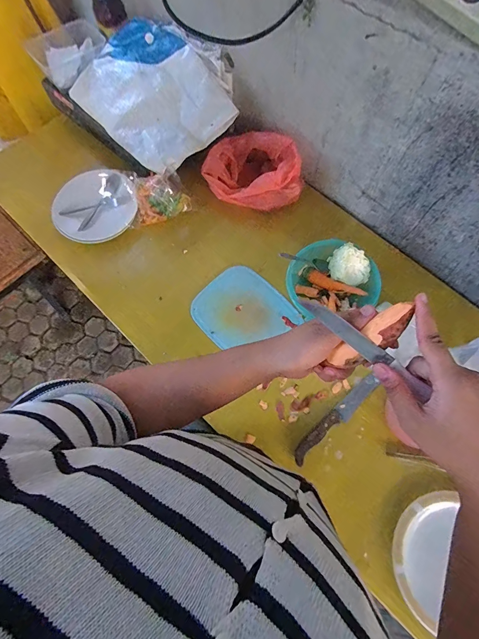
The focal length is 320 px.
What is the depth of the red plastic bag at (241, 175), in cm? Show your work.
Opposite edges: (201, 171), (301, 171)
True size ≈ 24.5 cm
Apparent size = 301 - 201 = 100 px
Depth = focal length · true size / apparent size = 320 · 24.5 / 100 = 78.4 cm
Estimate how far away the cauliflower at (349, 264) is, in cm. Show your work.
Opposite edges: (350, 242), (350, 285)
True size ≈ 9.5 cm
Apparent size = 285 - 242 = 43 px
Depth = focal length · true size / apparent size = 320 · 9.5 / 43 = 70.7 cm
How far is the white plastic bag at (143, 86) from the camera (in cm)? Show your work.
Opposite edges: (108, 39), (213, 141)
True size ≈ 34.8 cm
Apparent size = √((213 - 108)² + (141 - 39)²) = 146 px
Depth = focal length · true size / apparent size = 320 · 34.8 / 146 = 76.3 cm
